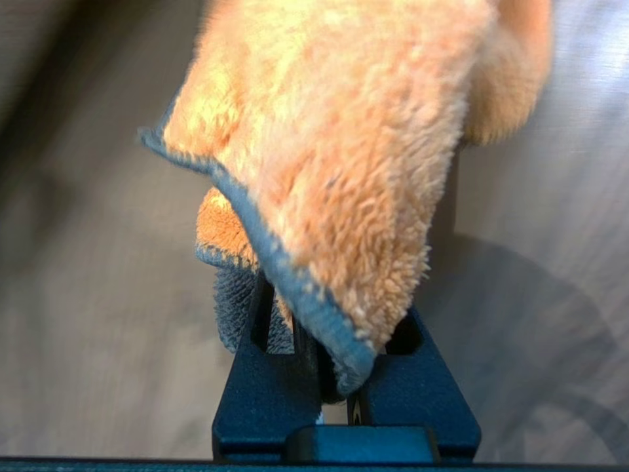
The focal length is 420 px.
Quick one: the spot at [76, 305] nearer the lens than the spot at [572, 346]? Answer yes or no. No.
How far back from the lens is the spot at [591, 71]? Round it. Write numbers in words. Ten centimetres.
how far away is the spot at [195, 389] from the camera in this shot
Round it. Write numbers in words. Nineteen centimetres.
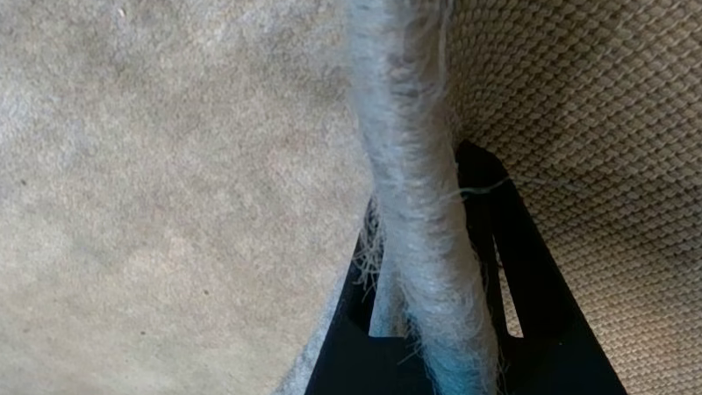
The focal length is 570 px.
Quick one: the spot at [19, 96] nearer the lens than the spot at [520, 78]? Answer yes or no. No.
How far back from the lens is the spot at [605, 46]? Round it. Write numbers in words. Eighteen centimetres.
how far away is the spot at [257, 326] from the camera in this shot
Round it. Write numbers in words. Forty-two centimetres.
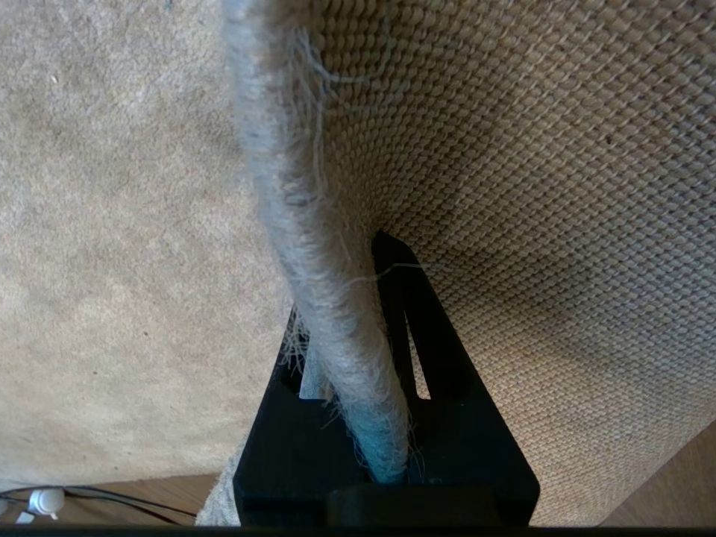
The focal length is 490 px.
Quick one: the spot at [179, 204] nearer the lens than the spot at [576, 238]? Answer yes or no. No.
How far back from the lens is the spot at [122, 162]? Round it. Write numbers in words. Twenty-six centimetres.
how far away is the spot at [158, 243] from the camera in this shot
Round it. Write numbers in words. Thirty centimetres.
